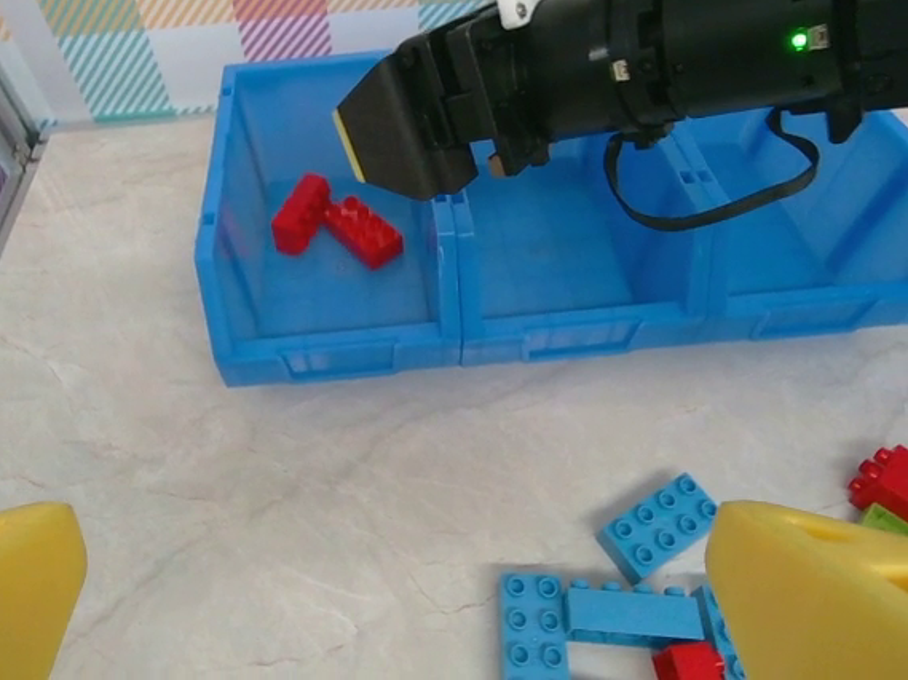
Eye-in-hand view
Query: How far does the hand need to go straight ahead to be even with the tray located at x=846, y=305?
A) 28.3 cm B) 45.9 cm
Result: A)
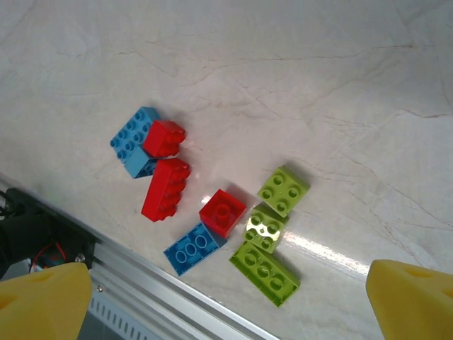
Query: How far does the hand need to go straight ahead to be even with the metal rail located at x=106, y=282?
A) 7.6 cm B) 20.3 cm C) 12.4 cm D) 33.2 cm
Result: B)
